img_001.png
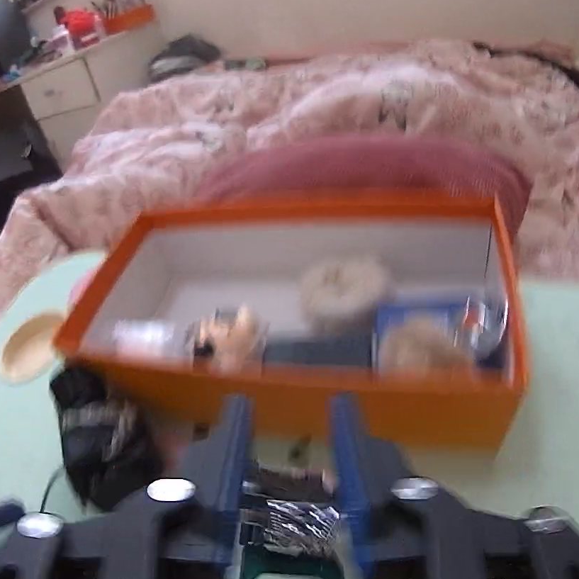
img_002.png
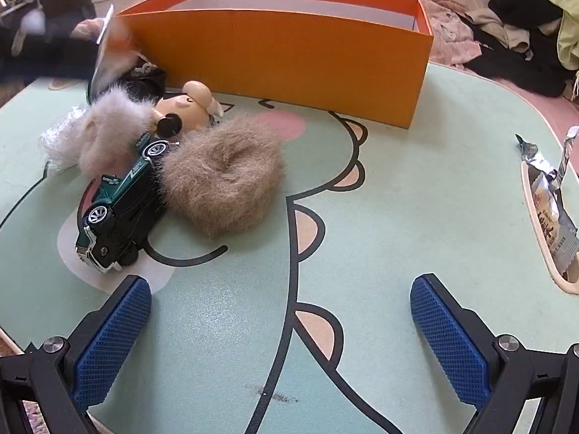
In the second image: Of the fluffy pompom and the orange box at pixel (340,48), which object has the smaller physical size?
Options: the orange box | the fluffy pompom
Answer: the fluffy pompom
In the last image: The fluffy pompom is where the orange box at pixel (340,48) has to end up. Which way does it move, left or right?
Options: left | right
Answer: left
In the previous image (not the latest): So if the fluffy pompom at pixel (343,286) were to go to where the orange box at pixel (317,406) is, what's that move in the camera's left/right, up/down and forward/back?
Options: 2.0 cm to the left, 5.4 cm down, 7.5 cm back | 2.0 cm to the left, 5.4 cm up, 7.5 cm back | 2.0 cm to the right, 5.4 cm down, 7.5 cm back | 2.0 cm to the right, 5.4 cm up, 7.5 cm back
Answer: 2.0 cm to the left, 5.4 cm down, 7.5 cm back
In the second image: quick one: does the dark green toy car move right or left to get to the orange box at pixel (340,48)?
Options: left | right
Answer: right
